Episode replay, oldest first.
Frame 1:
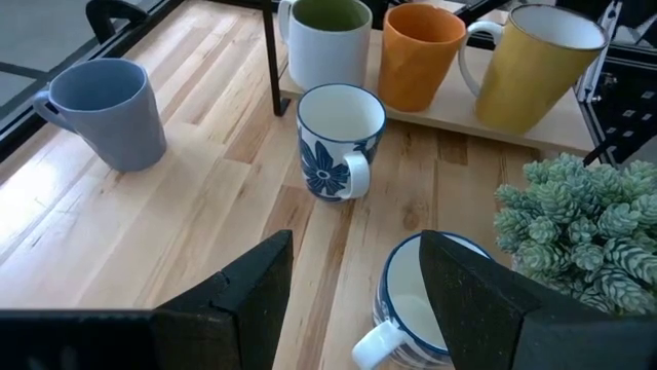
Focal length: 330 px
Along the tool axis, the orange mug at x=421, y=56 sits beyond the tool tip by 11 in.
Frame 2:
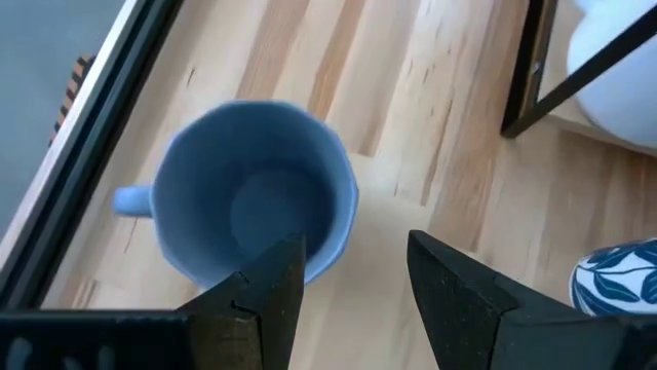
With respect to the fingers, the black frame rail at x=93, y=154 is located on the left.
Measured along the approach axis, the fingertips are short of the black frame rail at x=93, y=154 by 5 in.
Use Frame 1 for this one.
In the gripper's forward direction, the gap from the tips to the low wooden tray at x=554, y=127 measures 13 in.
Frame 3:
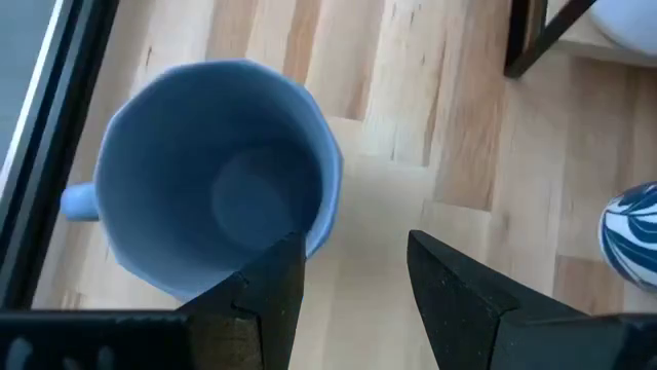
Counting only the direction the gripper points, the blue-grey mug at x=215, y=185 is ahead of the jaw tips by 4 in.
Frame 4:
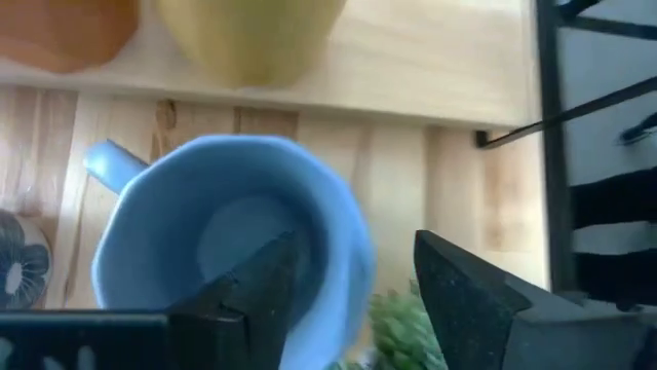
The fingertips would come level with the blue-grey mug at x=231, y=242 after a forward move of 3 in.
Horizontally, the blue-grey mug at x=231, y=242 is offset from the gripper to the left.
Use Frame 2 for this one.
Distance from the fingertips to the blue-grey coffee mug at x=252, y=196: 4 in.
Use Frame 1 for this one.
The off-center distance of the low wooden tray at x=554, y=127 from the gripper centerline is 11 in right.
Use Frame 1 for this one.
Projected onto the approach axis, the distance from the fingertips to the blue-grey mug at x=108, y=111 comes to 9 in.
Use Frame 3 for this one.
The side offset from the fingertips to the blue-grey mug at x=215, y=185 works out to 3 in left.
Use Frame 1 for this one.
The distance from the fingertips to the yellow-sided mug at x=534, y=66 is 13 in.
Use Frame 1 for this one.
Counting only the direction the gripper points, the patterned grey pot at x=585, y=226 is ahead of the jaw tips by 5 in.
